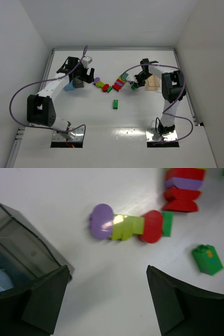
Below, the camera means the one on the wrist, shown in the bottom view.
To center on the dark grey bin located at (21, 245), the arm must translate left.
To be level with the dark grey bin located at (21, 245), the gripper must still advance 0.095m.
